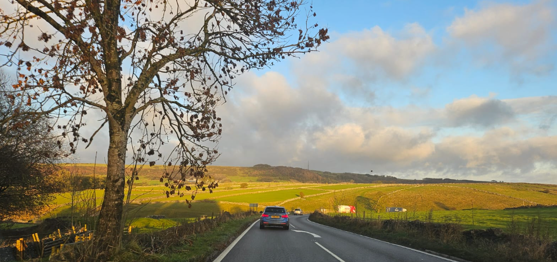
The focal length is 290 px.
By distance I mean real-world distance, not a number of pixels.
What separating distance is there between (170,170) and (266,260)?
3745mm

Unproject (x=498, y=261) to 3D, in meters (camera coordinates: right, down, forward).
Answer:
(6.60, 3.94, 8.84)

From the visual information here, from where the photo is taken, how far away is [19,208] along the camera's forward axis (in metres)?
20.0

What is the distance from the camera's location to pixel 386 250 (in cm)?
1125

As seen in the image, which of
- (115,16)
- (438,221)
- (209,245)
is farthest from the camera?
(438,221)

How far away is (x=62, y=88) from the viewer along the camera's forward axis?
5.36 m

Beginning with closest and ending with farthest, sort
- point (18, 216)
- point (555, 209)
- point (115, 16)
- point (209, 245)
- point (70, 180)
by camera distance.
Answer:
point (70, 180)
point (115, 16)
point (209, 245)
point (18, 216)
point (555, 209)

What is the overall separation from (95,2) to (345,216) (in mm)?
25877

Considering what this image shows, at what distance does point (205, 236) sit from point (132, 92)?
7.32m

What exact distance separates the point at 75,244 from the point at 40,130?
666 inches

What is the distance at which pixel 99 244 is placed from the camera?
6039 mm

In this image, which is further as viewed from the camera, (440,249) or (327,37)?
(440,249)

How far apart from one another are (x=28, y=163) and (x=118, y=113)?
1699 centimetres

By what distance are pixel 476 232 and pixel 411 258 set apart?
4596mm

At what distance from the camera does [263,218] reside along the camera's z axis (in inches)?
786

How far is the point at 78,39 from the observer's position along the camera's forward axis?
5.35 m

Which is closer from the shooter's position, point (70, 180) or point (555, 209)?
point (70, 180)

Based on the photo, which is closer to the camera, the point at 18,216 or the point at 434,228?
the point at 434,228

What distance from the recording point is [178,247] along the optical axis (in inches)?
344

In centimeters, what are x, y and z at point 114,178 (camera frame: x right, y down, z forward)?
(-350, 102, 629)

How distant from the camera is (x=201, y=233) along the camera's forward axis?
497 inches

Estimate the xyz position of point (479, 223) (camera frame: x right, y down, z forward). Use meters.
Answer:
(21.67, 10.00, 31.72)

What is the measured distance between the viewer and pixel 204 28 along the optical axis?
808 centimetres
